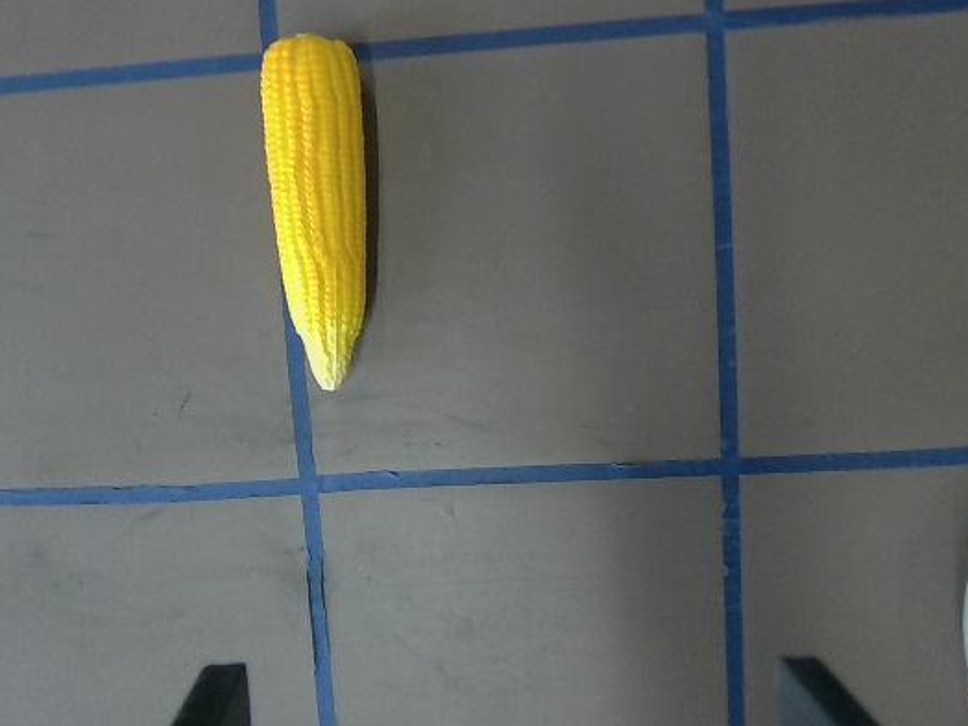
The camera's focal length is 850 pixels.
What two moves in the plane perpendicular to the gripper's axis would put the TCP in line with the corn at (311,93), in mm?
left: 76mm, up: 169mm
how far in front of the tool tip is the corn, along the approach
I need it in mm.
288mm
